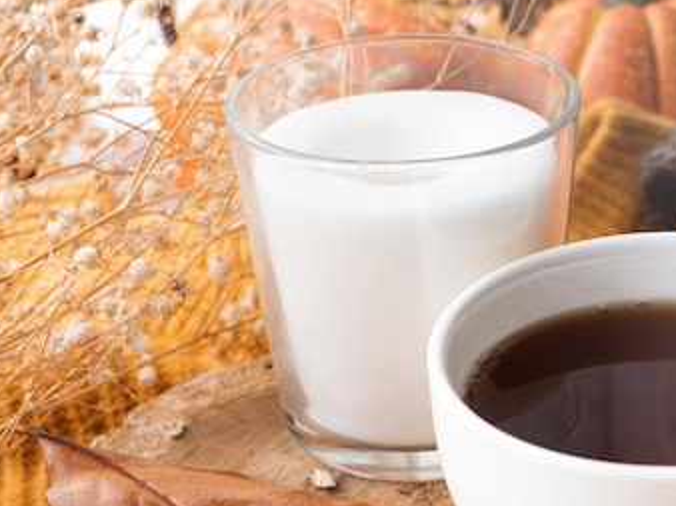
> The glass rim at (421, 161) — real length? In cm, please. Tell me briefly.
About 8.4 centimeters.
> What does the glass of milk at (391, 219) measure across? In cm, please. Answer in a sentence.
It measures about 7.8 centimeters.
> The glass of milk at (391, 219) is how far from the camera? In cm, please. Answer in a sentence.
Its depth is about 50.3 centimeters.
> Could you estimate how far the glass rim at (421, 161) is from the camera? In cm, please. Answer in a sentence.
The depth is 49.7 centimeters.
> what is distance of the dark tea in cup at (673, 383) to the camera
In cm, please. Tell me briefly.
Roughly 48.2 centimeters from the viewpoint.
